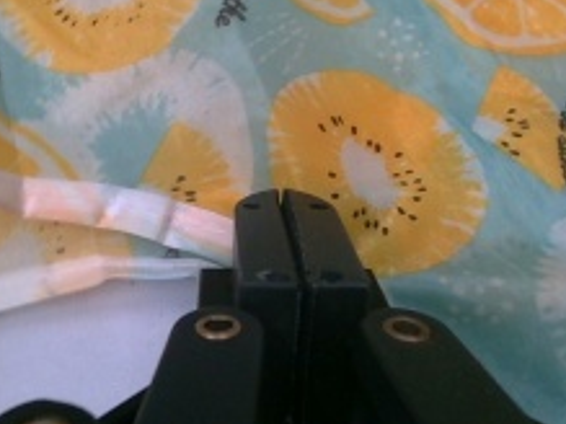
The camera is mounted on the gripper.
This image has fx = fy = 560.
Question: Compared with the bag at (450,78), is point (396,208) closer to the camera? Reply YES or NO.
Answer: YES

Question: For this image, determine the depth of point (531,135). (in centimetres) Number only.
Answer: 12

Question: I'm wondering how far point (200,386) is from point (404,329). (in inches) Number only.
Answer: 1

